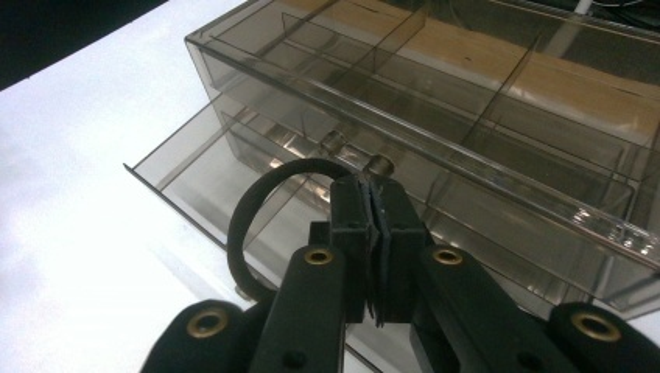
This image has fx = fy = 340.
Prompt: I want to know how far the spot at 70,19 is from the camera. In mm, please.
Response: Approximately 422 mm

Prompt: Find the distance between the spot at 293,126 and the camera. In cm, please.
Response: Approximately 18 cm

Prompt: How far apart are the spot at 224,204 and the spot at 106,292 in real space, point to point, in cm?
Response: Approximately 9 cm

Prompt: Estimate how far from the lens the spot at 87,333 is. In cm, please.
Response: Approximately 20 cm

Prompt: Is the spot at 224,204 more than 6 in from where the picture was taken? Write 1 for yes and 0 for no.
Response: 1

